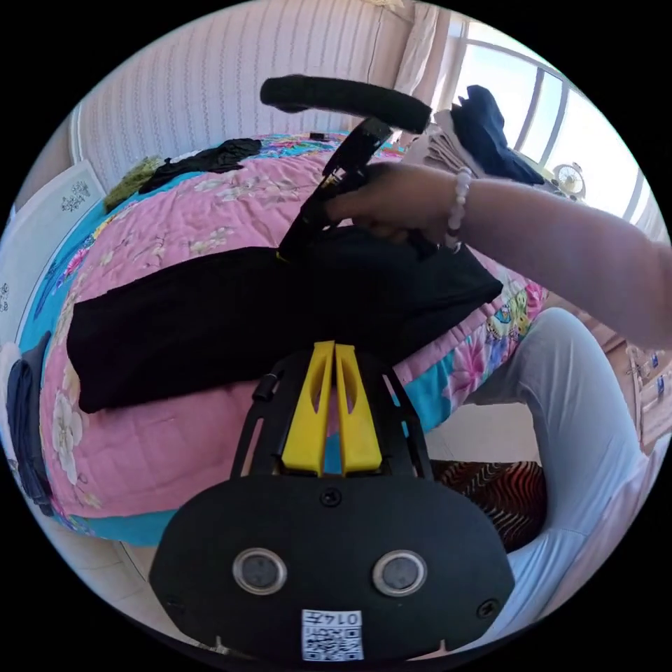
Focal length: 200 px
the point at [302, 193] depth estimate: 43 cm
3D dist the point at [387, 442] to the point at [182, 215]: 59 cm
dist the point at [423, 265] to the point at [374, 442]: 29 cm
